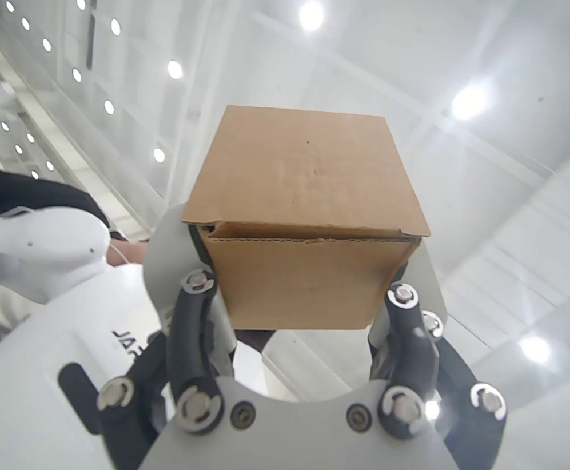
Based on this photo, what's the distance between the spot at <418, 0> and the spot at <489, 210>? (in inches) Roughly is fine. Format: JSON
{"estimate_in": 163}
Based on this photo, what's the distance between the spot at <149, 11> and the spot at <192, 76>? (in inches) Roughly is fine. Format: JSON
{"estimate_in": 86}
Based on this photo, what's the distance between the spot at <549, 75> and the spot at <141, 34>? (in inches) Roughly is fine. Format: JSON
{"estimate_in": 400}
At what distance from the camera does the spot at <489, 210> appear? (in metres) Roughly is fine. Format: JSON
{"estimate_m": 5.20}
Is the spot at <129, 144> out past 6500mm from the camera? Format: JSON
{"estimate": true}
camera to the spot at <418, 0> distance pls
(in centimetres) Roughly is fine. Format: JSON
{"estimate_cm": 432}
